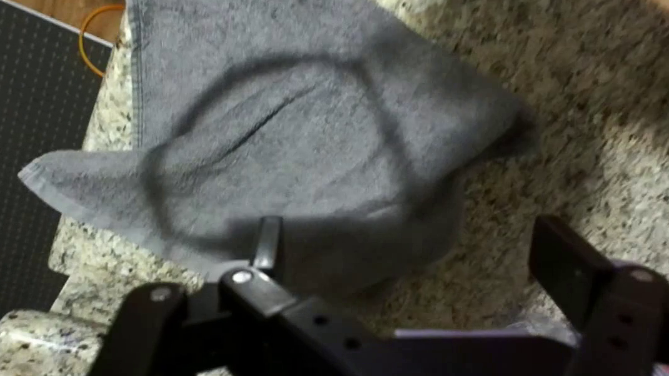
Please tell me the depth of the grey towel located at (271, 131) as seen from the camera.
approx. 425 millimeters
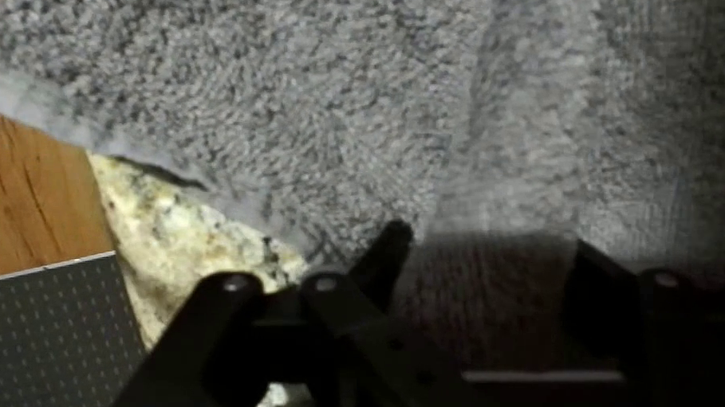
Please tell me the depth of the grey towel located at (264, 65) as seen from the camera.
approx. 136 millimeters
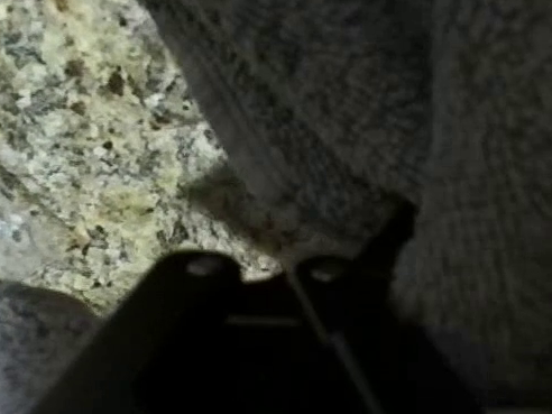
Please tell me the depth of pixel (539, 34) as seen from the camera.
approx. 112 millimeters
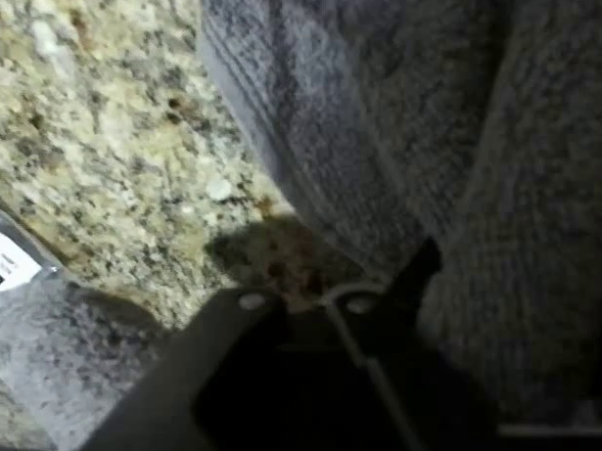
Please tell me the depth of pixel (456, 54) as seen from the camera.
approx. 164 millimeters
